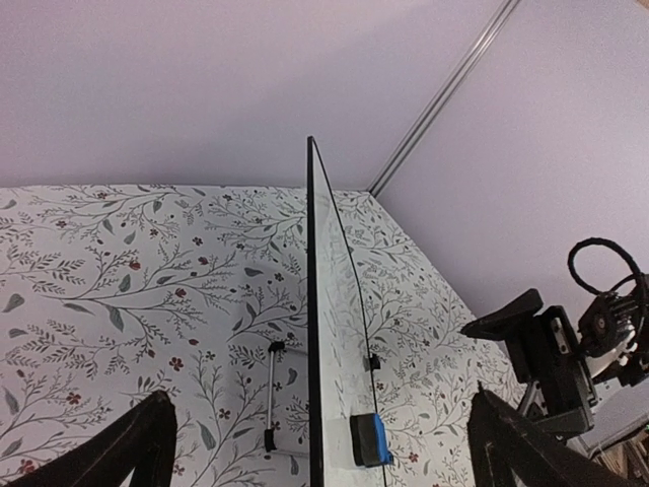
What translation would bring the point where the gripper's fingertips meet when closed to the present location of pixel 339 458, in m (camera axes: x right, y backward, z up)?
(0.010, -0.073, -0.071)

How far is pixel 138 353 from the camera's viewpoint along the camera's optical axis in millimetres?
339

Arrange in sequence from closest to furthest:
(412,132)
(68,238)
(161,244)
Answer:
(68,238) → (161,244) → (412,132)

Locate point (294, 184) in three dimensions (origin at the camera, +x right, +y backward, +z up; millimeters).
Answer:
(-64, -819, 131)

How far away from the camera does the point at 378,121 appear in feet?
2.68

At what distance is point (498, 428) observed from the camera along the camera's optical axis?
0.240 feet

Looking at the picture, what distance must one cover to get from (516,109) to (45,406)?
1043mm

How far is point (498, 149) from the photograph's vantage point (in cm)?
78.9

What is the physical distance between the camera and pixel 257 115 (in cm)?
59.5

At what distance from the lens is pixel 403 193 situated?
3.272 feet

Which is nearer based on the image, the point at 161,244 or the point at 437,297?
the point at 161,244

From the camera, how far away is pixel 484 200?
827 millimetres

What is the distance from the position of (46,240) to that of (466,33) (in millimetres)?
977

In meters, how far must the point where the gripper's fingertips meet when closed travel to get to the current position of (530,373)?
0.26

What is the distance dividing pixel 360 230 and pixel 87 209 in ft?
1.90

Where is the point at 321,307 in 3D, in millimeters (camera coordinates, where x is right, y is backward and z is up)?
(0, -219, -44)

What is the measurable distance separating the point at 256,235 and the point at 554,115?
2.459 feet

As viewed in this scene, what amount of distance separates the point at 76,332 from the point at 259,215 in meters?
0.40

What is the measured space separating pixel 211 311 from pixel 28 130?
37.2cm

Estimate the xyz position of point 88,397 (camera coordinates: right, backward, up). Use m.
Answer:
(-0.236, -0.271, -0.160)

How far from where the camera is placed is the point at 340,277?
34.0 cm

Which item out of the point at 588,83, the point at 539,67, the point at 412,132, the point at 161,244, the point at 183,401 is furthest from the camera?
the point at 412,132

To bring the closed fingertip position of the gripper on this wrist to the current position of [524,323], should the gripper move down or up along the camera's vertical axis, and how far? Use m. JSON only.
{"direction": "down", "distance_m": 0.027}

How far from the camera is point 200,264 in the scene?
1.591ft

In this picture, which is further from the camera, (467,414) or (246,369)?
(467,414)

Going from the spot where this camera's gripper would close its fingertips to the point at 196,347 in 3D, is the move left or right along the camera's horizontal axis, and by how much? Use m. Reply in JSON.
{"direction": "left", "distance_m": 0.152}
